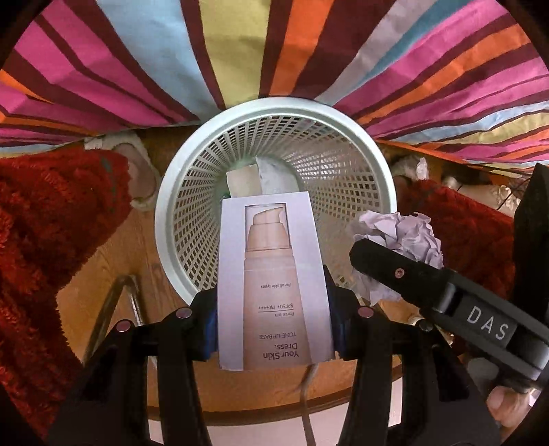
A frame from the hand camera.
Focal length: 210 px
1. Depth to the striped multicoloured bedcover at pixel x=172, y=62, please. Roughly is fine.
8 cm.
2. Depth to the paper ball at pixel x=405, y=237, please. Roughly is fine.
11 cm.
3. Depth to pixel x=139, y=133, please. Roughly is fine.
31 cm.
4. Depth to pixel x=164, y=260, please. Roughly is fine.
17 cm.
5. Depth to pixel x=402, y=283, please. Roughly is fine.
8 cm.
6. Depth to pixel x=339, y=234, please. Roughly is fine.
29 cm.
